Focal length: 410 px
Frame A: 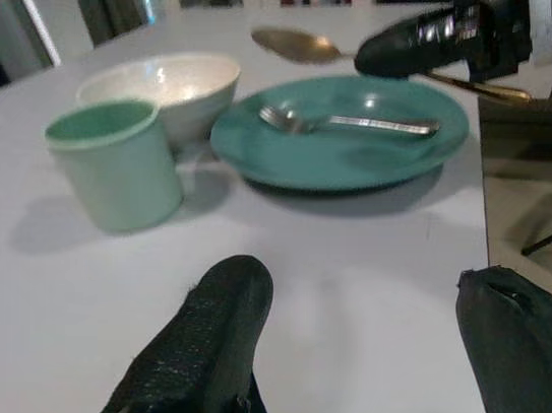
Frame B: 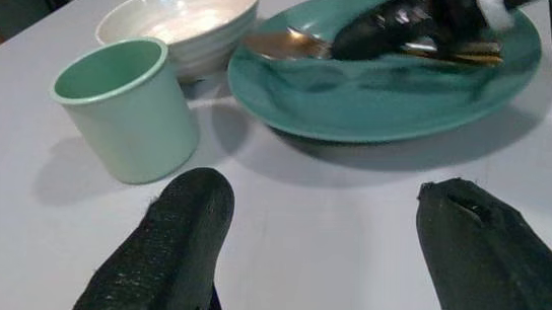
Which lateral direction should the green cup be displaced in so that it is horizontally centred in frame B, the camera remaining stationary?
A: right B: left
A
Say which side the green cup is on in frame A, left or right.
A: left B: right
A
